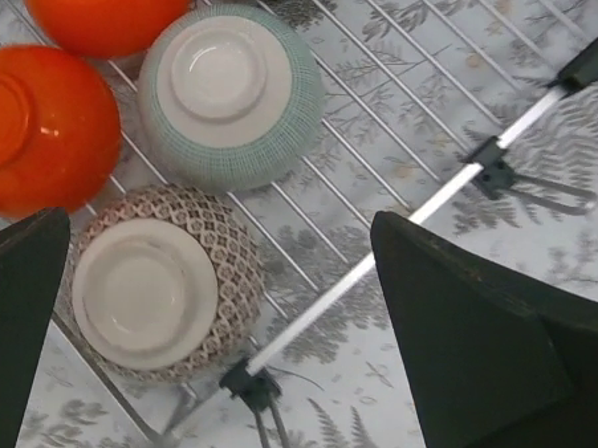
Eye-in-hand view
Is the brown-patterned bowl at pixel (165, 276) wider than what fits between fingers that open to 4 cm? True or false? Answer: true
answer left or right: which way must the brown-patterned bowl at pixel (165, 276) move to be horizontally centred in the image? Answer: right
